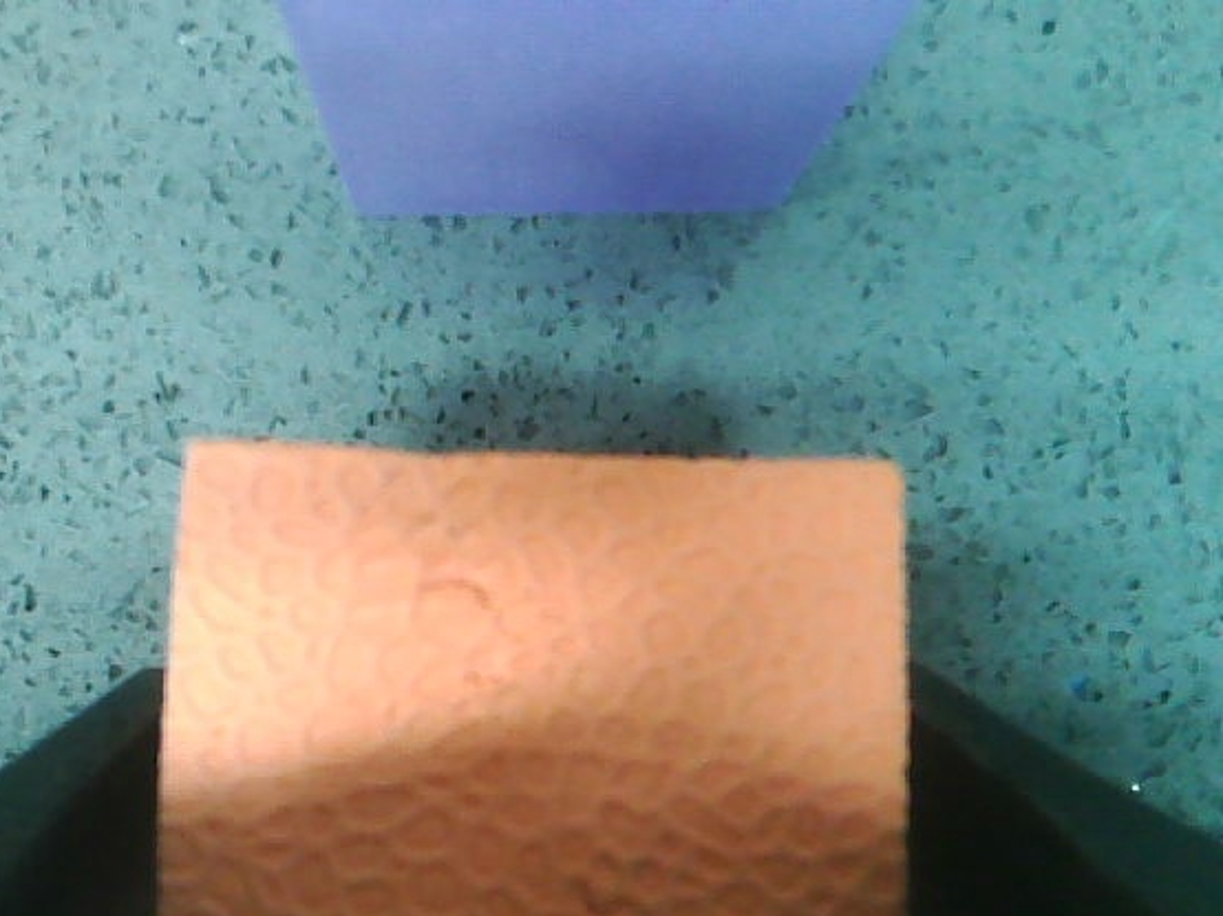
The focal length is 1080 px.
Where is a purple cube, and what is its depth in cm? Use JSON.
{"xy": [460, 104], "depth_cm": 12.0}
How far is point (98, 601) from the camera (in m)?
0.150
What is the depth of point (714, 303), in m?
0.155
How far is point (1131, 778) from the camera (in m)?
0.147
